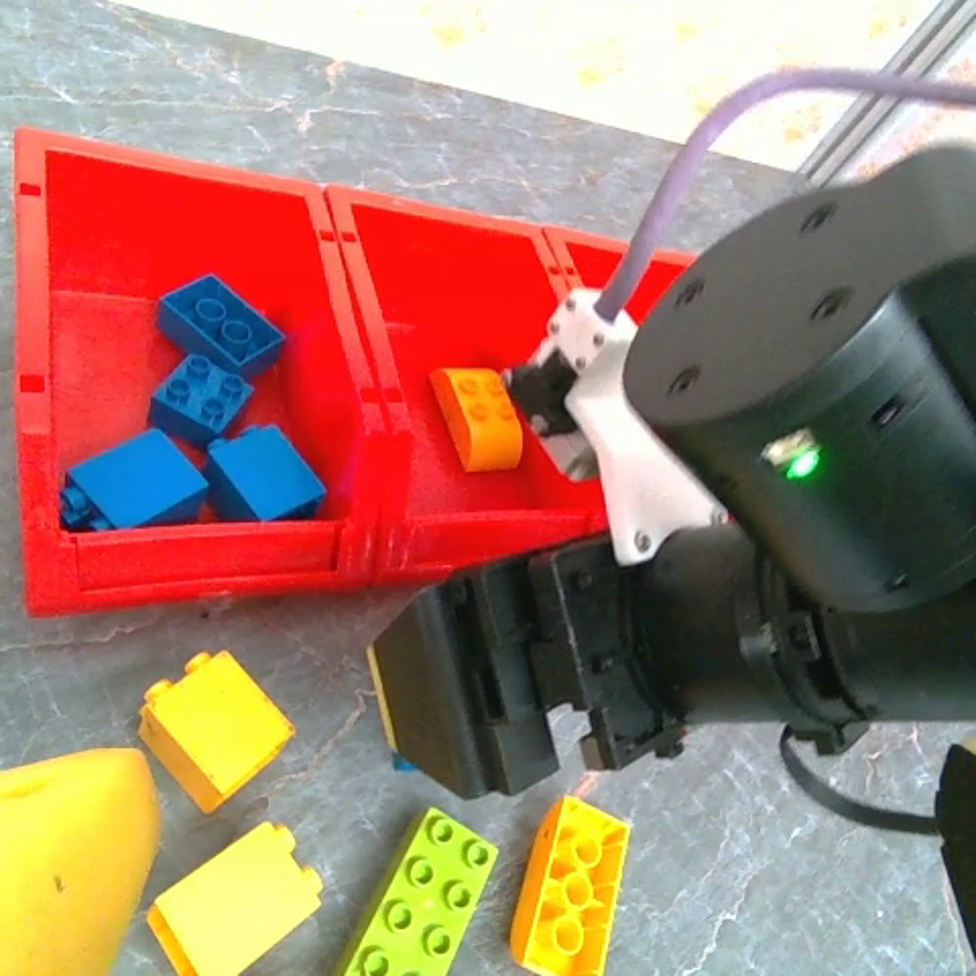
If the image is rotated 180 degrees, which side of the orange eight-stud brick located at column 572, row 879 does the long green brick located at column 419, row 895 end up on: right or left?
Right.
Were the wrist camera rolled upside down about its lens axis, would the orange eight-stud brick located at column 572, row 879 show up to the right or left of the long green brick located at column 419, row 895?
Left.
